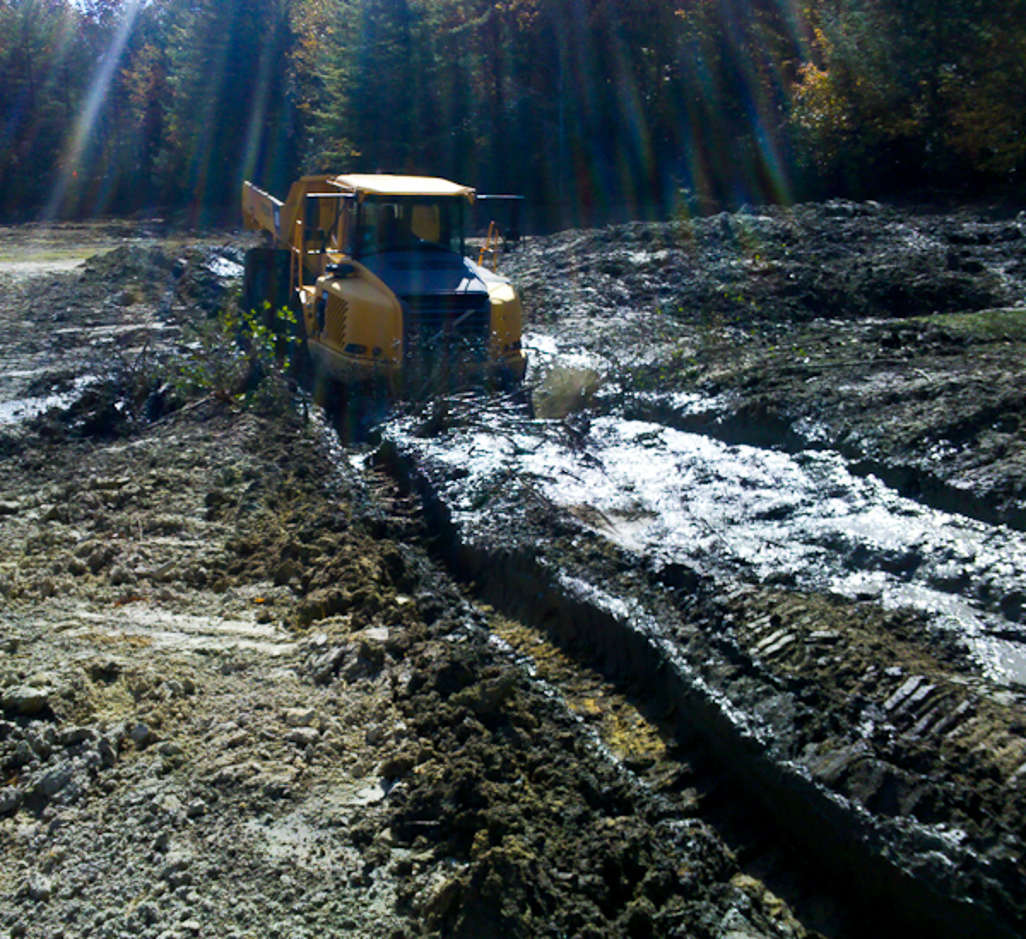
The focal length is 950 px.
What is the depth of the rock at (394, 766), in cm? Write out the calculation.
Edge pixels: (381, 777), (410, 754)
Real span ≈ 15.8 cm
Apparent span = √((410 - 381)² + (777 - 754)²) = 37 px
Distance = focal length · real span / apparent span = 950 · 15.8 / 37 = 405.7 cm
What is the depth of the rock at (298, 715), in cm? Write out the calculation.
Edge pixels: (285, 716), (314, 716)
Real span ≈ 13.5 cm
Apparent span = 314 - 285 = 29 px
Distance = focal length · real span / apparent span = 950 · 13.5 / 29 = 442.2 cm
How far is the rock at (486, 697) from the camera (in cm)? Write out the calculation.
Edge pixels: (448, 701), (515, 681)
Real span ≈ 32.1 cm
Apparent span = √((515 - 448)² + (701 - 681)²) = 70 px
Distance = focal length · real span / apparent span = 950 · 32.1 / 70 = 435.6 cm
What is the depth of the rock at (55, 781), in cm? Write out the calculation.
Edge pixels: (35, 792), (71, 764)
Real span ≈ 18.7 cm
Apparent span = √((71 - 35)² + (792 - 764)²) = 46 px
Distance = focal length · real span / apparent span = 950 · 18.7 / 46 = 386.2 cm
